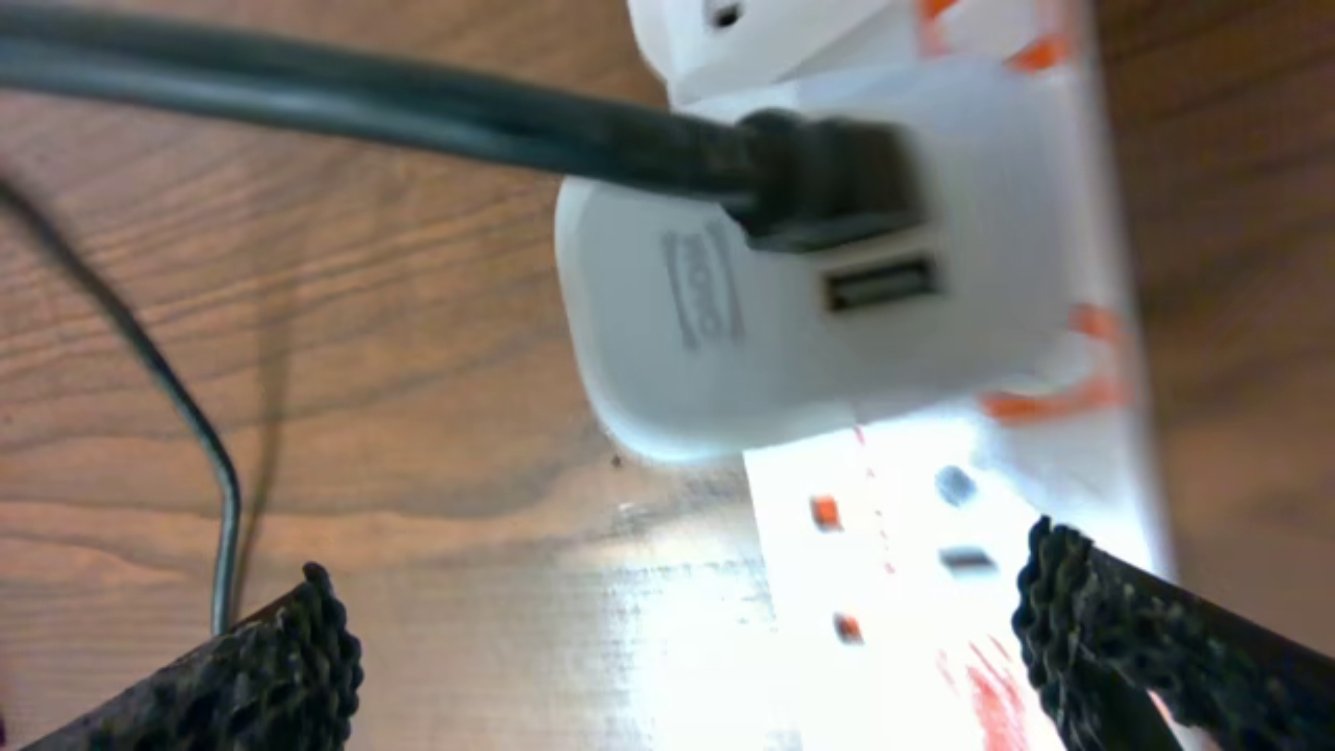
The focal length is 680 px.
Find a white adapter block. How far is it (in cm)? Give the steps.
Position in the image: (731, 368)
Edges: (568, 309), (1057, 204)
Size in the image = sqrt((1057 - 568)^2 + (309 - 204)^2) = 500 px
True size: about 6.5 cm
Depth = focal length * true size / size in the image = 680 * 6.5 / 500 = 8.8 cm
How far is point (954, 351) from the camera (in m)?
0.082
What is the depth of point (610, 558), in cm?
17.0
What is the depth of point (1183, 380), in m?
0.125
